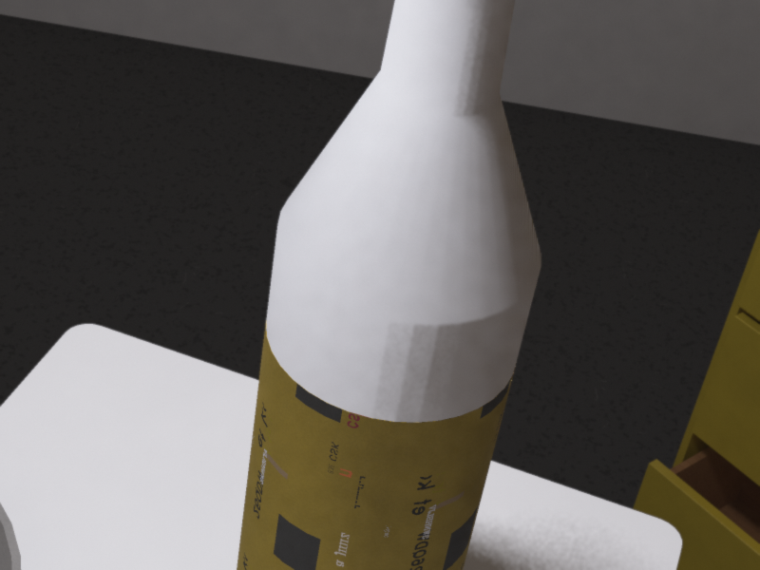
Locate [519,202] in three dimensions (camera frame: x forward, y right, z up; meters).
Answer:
(0.398, 0.038, 0.022)

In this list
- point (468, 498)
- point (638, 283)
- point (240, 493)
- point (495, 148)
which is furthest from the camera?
point (638, 283)

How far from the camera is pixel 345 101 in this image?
2.612m

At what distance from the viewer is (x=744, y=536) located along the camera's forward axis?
1.414m

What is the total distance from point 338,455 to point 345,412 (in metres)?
0.017

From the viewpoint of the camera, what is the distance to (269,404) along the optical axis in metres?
0.435

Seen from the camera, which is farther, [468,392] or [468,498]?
[468,498]

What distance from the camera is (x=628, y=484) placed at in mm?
1932

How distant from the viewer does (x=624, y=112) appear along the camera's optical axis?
2682 mm

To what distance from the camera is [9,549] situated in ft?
1.613

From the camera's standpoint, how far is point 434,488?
16.96 inches

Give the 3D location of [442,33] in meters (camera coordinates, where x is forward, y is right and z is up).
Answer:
(0.361, 0.015, 0.062)

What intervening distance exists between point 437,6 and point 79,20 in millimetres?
2424

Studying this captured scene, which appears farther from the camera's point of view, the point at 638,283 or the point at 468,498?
the point at 638,283

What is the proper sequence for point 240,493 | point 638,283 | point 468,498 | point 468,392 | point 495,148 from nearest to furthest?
point 495,148, point 468,392, point 468,498, point 240,493, point 638,283

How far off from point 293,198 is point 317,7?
225.5 centimetres

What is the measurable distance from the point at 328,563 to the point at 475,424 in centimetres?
6.8

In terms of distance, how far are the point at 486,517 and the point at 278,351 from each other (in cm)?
20.2

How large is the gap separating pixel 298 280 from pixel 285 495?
78 millimetres

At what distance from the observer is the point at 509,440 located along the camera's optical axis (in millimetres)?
1969

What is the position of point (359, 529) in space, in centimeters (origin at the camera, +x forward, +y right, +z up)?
(43.6, -0.6, -7.3)

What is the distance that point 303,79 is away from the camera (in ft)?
8.703
